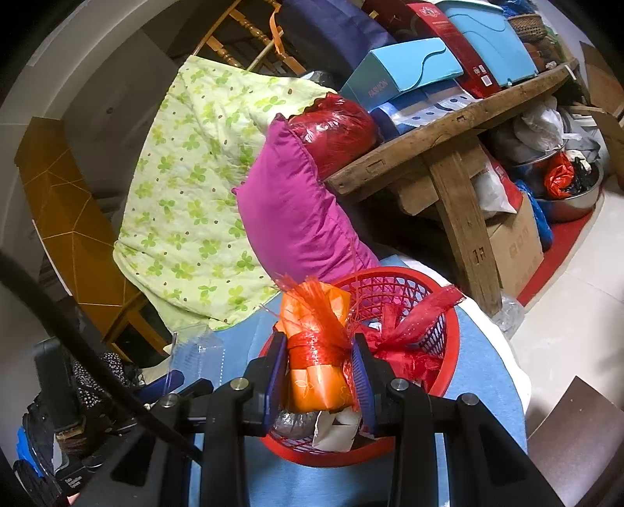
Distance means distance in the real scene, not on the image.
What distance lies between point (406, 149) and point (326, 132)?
146mm

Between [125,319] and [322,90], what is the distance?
140.8 centimetres

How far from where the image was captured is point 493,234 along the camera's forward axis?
0.521 metres

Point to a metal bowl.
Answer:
(573,199)

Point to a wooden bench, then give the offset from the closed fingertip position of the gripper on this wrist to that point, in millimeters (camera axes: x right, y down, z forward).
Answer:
[429, 156], offset (221, -268, 261)

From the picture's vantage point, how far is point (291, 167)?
0.308 metres

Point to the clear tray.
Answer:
[195, 351]

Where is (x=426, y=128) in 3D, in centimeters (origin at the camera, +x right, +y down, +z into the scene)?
(20.1, -26.6, 34.3)

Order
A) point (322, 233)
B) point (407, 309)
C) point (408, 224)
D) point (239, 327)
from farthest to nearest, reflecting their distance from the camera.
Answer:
point (239, 327), point (408, 224), point (322, 233), point (407, 309)

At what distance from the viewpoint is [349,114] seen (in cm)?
37.6

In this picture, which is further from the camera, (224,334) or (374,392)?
(224,334)

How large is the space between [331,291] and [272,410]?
70mm

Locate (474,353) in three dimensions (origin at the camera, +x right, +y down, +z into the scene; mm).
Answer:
(211, 104, 255)

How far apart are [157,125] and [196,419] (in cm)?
150.8

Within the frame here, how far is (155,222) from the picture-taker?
1078 millimetres

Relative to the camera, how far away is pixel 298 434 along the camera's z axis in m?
0.191

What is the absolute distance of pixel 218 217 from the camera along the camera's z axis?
3.595 ft

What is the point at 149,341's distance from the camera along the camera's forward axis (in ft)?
3.527

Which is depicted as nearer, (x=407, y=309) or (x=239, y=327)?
(x=407, y=309)

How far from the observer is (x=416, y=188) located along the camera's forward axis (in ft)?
1.384
